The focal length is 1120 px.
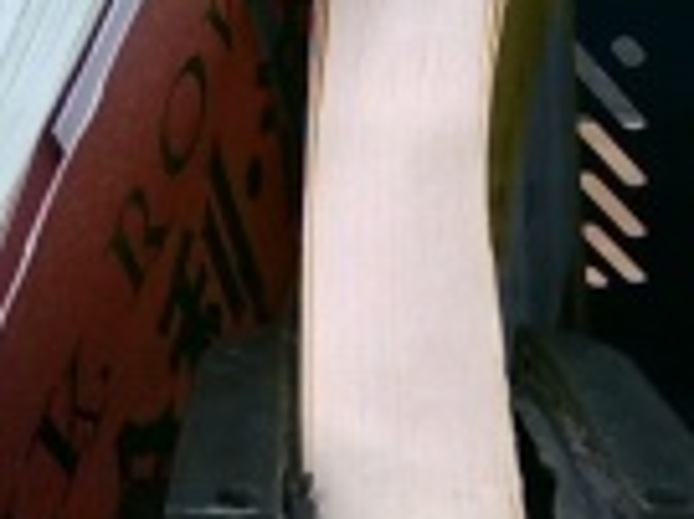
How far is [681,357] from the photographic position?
12.16 inches

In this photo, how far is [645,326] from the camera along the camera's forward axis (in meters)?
0.304

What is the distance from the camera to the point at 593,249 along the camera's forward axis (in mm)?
286

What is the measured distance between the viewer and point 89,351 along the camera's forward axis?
7.8cm

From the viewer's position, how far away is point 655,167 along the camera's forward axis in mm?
256

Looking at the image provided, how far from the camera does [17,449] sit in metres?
0.072

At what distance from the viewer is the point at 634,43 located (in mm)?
230

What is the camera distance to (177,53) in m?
0.098
